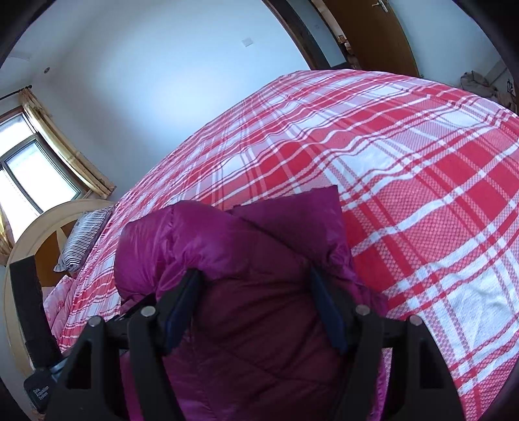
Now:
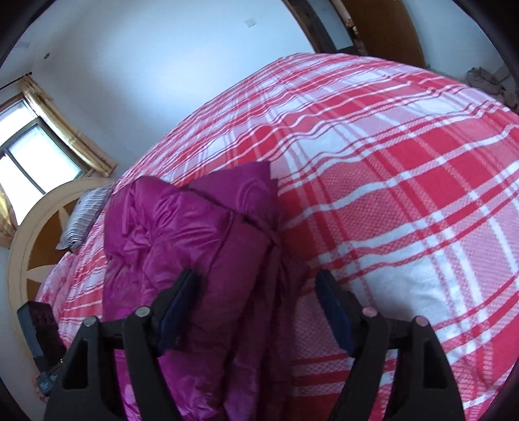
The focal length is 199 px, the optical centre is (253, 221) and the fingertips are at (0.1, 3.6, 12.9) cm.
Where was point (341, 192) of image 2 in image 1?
[404, 212]
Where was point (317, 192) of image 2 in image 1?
[377, 214]
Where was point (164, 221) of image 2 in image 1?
[211, 259]
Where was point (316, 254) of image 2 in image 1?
[394, 282]
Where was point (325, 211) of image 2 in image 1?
[393, 234]
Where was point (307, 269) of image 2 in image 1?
[387, 300]
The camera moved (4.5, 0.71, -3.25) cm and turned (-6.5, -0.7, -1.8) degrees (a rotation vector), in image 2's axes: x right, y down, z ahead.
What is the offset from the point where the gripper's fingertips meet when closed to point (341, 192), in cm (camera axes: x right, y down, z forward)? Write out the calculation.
Match in image 1: (404, 212)
Lens distortion: too large to triangulate
Depth ≈ 14.9 cm
Right of the camera ≈ 7.2 cm
Down from the camera ≈ -2.3 cm
From the fingertips = (right, down, depth) − fingertips = (7.2, -2.3, 14.9) − (0.1, 3.6, 12.9) = (7.1, -5.9, 2.0) cm
Between the fingers? no
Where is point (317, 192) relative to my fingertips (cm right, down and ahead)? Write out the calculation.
Match in image 1: (377, 214)
Lens distortion: too large to triangulate
Depth ≈ 16.4 cm
Right of the camera ≈ 5.5 cm
Down from the camera ≈ -2.4 cm
From the fingertips = (right, down, depth) − fingertips = (5.5, -2.4, 16.4) − (0.1, 3.6, 12.9) = (5.4, -6.0, 3.5) cm
Between the fingers? no
